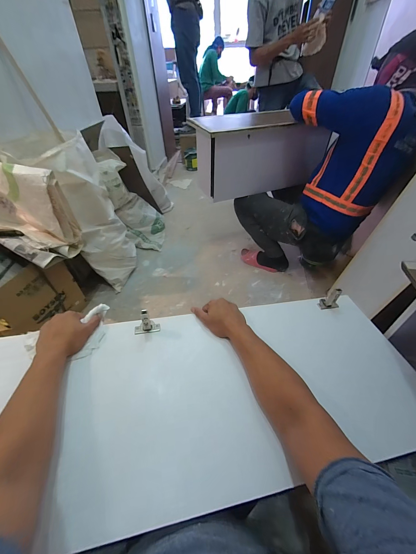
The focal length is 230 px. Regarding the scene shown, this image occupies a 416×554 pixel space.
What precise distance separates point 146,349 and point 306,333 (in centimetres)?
41.2

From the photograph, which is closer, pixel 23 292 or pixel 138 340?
pixel 138 340

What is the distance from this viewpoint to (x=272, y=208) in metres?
1.246

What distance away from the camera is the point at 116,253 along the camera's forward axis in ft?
4.470

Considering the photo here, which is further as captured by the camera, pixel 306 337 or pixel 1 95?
pixel 1 95

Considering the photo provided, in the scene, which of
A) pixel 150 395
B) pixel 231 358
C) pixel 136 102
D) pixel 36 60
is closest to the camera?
pixel 150 395

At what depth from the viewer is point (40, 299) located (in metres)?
1.046

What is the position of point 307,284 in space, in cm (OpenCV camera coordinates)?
(59.1, 4.4, 138.0)

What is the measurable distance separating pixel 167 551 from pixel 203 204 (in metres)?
2.100

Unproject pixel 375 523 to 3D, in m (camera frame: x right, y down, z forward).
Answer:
(0.157, 0.232, 0.219)

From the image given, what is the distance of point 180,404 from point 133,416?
91 mm

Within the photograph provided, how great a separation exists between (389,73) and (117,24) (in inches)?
80.36

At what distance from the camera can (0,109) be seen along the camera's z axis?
97.5 centimetres

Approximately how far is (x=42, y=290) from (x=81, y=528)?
96.4 cm

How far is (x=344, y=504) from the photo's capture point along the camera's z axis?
0.817 ft

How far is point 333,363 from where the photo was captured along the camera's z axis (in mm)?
560

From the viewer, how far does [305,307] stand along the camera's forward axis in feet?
2.243

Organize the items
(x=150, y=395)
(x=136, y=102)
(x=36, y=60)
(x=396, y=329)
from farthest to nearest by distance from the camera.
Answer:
(x=136, y=102) → (x=36, y=60) → (x=396, y=329) → (x=150, y=395)

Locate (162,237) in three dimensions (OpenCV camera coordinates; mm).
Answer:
(-336, -295, 1719)

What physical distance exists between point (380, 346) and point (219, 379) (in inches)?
16.73

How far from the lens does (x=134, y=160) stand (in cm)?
150.7

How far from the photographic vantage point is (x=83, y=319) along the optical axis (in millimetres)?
564

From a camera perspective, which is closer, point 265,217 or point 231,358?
point 231,358
